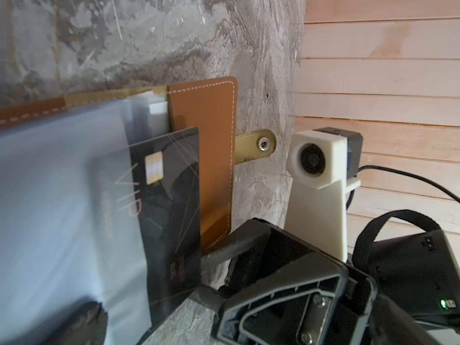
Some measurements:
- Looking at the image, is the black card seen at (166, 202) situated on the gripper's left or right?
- left
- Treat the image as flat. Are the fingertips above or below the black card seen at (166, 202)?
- below
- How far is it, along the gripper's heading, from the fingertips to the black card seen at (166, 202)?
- 0.038 m
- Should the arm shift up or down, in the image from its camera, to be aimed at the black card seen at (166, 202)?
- up
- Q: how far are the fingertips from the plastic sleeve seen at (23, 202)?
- 0.071 m
